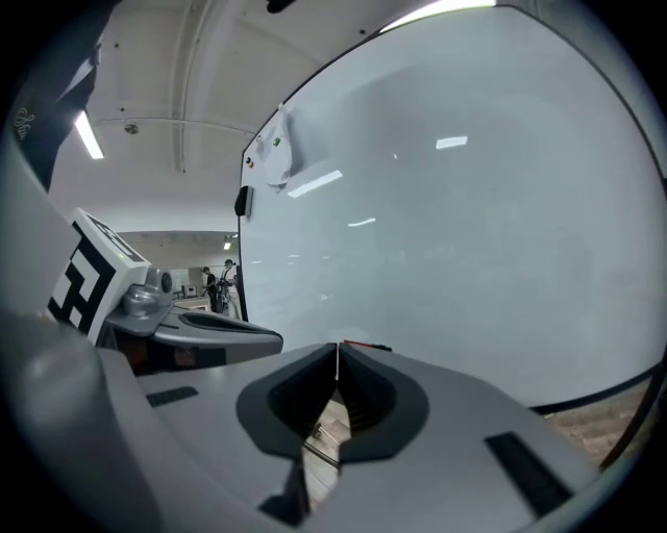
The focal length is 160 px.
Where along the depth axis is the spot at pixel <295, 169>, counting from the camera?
0.363 meters

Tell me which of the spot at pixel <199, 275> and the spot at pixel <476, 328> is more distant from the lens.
the spot at pixel <199, 275>

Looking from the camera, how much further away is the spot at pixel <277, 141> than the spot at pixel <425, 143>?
0.232 meters

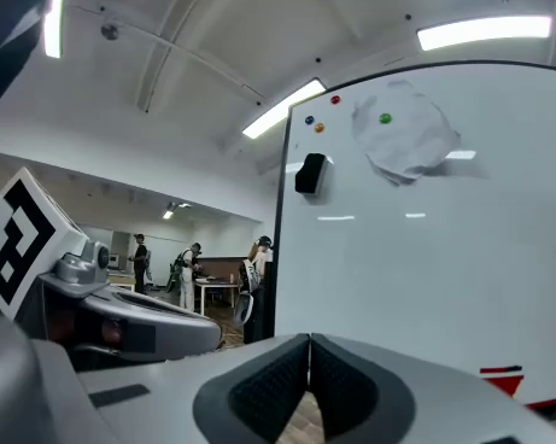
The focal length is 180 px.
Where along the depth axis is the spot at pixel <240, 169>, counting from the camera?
3.764 meters

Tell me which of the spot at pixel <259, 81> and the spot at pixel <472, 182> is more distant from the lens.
the spot at pixel <259, 81>

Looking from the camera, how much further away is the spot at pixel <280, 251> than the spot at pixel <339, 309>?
0.146 meters

